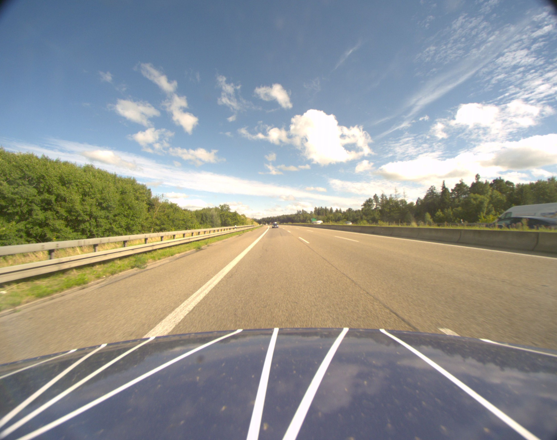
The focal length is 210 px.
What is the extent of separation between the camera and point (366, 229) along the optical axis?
2484 centimetres

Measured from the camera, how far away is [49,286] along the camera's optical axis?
516 centimetres

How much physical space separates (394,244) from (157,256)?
13.4 m

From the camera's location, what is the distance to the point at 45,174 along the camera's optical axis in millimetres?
20280

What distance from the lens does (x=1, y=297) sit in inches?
168

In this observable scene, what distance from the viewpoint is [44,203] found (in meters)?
20.7

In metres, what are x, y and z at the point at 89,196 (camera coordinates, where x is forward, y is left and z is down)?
(22.95, 21.12, -2.55)

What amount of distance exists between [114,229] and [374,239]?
27491 millimetres

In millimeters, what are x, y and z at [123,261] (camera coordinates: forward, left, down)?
(7930, 6023, 1619)

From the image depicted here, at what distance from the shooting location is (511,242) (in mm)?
9475

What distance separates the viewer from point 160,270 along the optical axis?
25.2ft

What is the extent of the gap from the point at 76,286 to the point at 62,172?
2581 cm

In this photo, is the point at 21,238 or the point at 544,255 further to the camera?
the point at 21,238

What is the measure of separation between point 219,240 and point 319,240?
341 inches

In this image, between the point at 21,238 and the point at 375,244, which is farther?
the point at 21,238

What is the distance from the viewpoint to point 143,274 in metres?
7.24

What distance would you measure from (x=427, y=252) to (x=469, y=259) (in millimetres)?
1881

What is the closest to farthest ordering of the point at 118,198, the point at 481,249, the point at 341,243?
1. the point at 481,249
2. the point at 341,243
3. the point at 118,198

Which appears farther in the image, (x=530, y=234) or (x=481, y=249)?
(x=481, y=249)

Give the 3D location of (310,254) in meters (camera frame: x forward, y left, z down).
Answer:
(10.20, -1.59, 1.72)

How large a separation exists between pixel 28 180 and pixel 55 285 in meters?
24.5

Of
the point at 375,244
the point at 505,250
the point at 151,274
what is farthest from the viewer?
the point at 375,244

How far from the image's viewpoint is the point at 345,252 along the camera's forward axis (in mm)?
10367
